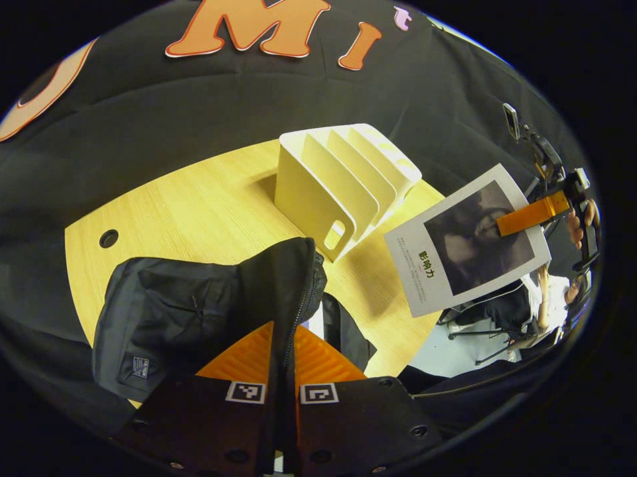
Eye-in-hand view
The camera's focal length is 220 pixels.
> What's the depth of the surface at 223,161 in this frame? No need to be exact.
0.57 m
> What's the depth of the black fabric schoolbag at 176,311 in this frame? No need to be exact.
0.27 m
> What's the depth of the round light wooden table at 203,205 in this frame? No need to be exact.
0.46 m
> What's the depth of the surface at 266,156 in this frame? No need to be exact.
0.63 m
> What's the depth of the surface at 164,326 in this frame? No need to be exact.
0.24 m
